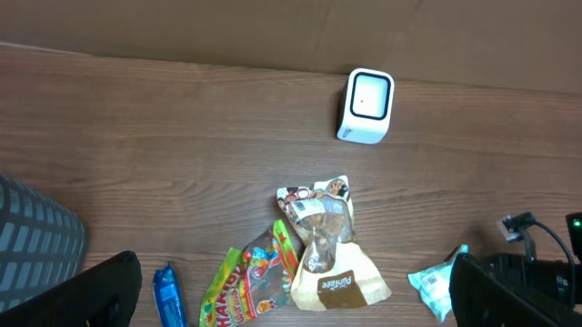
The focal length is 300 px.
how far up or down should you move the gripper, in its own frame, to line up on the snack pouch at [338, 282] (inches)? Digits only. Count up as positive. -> -12.1
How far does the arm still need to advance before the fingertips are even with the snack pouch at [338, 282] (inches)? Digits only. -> 10.7
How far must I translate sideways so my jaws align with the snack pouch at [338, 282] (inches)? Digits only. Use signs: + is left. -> -2.9
